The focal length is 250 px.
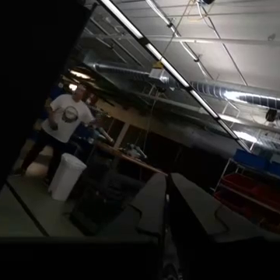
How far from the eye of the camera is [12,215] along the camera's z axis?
2.667 m

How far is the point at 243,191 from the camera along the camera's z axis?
3.814 m

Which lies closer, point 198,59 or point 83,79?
point 198,59

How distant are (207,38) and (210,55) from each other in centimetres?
35.8

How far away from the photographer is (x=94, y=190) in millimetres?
3225

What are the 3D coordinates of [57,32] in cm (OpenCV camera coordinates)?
(-38.6, -50.2, 118.4)

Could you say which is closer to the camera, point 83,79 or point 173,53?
point 173,53

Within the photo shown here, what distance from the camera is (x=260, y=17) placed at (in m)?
2.646

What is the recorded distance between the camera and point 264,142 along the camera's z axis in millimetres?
4233

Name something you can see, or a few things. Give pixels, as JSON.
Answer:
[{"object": "person", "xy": [61, 124]}]

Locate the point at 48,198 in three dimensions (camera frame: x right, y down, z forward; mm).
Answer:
(-1300, 837, 3607)

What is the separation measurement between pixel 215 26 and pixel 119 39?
208.2 centimetres

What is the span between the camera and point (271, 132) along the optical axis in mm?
4250

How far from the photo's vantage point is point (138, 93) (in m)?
5.251

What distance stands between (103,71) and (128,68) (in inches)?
21.82

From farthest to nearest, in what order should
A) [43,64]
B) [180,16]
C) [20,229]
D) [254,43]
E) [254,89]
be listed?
[254,89]
[180,16]
[254,43]
[20,229]
[43,64]

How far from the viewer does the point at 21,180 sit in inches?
151.68

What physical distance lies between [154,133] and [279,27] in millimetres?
2854
